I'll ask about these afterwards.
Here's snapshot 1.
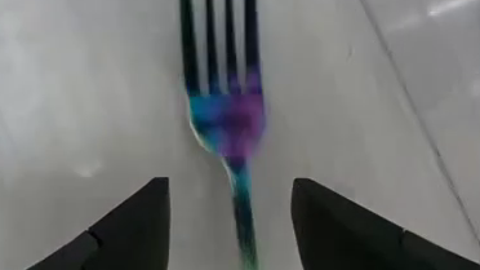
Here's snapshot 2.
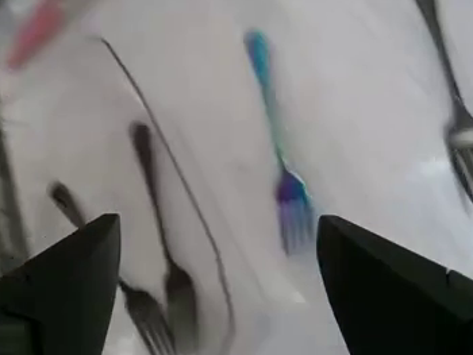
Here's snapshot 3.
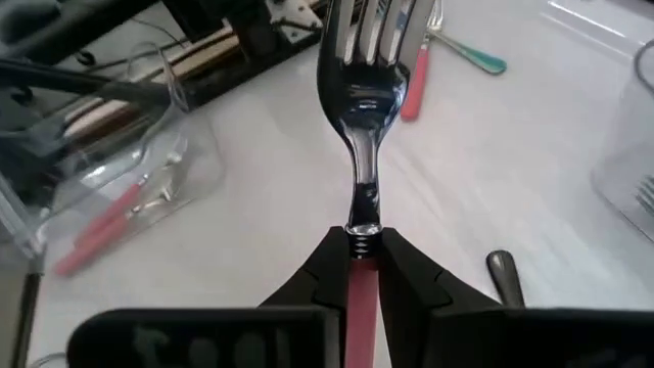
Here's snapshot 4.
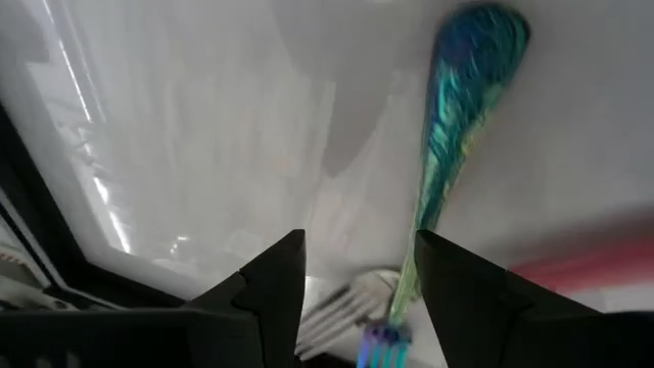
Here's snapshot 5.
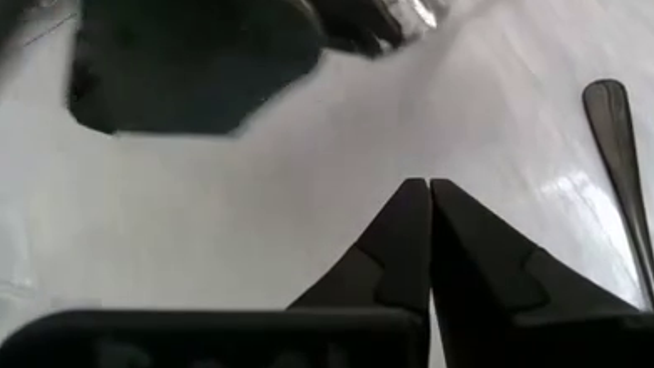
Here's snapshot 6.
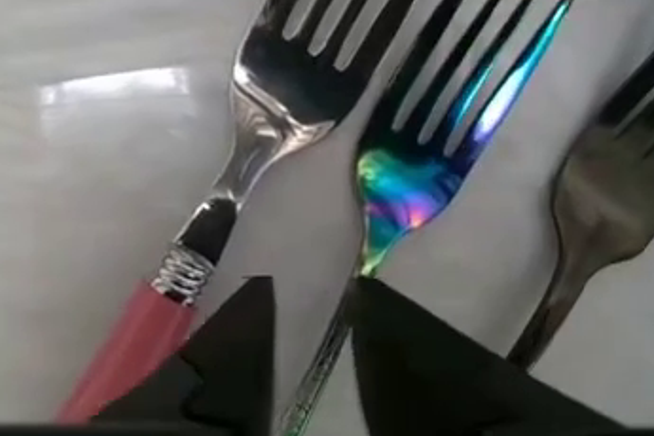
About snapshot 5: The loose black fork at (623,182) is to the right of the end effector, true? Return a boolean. True
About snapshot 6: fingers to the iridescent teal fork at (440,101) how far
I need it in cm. 5.3 centimetres.
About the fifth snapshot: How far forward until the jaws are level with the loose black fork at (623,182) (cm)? 11.2 centimetres.
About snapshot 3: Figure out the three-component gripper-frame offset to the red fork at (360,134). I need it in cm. Left: 0.1 centimetres, up: 3.4 centimetres and forward: 0.7 centimetres.
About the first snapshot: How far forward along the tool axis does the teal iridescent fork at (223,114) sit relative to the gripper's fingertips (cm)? 4.1 centimetres.
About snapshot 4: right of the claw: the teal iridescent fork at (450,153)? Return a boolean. True
